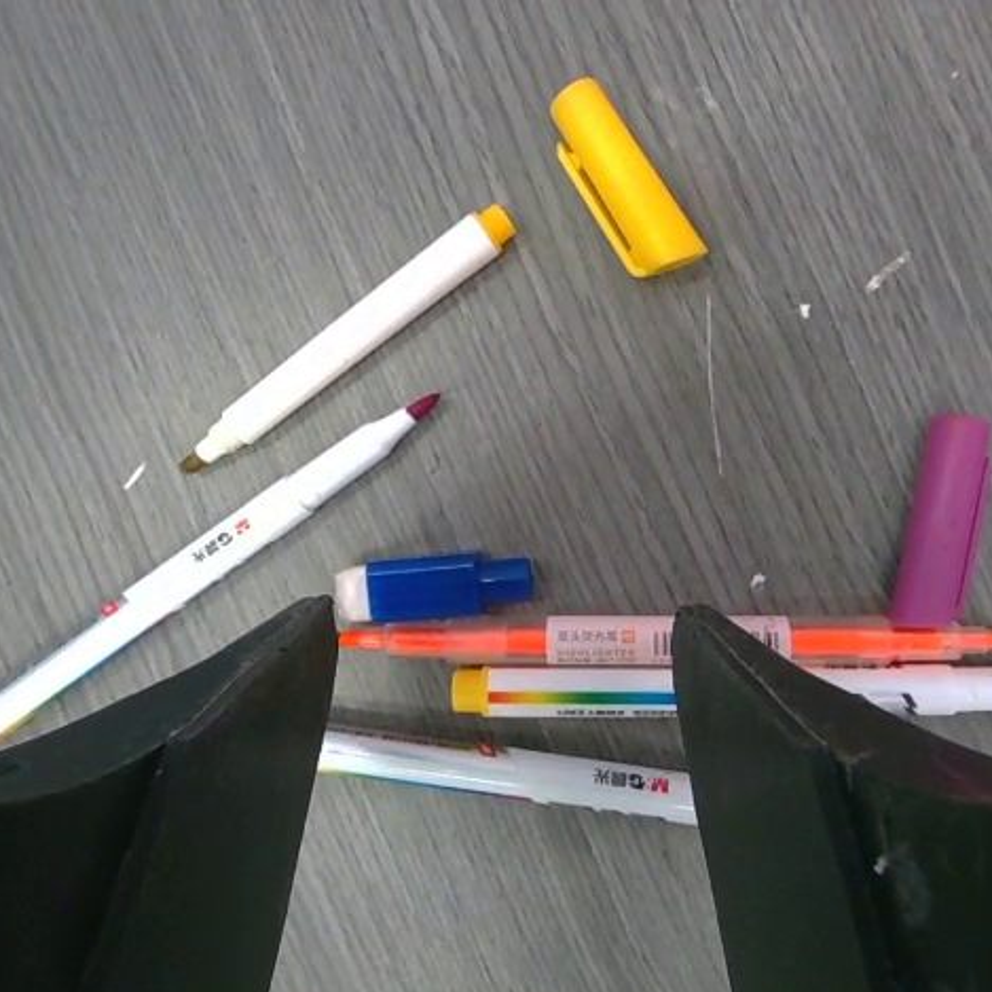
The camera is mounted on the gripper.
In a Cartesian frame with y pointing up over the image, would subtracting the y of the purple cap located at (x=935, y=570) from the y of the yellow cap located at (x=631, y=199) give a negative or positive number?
positive
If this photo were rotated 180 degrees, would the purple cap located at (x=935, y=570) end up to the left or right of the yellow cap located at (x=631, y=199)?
left
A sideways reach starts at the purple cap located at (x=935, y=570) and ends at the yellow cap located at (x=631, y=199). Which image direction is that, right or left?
left
